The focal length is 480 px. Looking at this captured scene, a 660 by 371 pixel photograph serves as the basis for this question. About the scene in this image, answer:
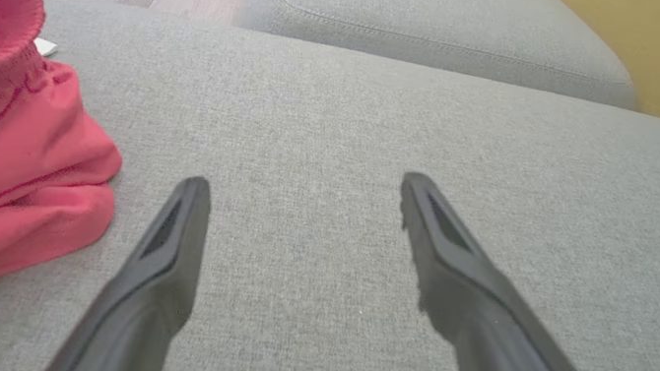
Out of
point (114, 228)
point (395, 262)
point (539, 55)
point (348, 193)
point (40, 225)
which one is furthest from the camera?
point (539, 55)

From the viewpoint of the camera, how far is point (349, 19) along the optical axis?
580mm

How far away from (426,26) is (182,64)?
1.226 ft

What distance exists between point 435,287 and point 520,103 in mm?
373

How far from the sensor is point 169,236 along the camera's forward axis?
0.09 m

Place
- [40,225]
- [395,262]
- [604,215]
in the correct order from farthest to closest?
[604,215], [395,262], [40,225]

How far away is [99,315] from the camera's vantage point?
0.07m

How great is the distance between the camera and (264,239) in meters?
0.23

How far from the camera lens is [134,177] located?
0.24 metres

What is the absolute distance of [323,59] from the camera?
0.40 m

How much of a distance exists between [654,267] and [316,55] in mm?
279

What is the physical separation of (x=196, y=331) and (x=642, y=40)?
2.657 ft

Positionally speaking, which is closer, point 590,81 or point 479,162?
point 479,162

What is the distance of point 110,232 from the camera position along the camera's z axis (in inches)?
8.27

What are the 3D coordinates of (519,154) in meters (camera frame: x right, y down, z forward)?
(0.130, -0.022, 0.337)

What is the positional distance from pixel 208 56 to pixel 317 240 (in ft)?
0.62

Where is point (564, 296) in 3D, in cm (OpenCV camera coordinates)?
(11.6, 5.5, 24.8)

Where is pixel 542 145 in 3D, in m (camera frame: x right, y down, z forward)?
(0.154, -0.030, 0.358)

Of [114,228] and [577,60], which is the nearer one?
[114,228]

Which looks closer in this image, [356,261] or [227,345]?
[227,345]

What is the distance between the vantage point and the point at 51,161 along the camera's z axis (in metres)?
0.19

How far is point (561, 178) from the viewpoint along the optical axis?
327 millimetres

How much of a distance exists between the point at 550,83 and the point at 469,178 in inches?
16.24
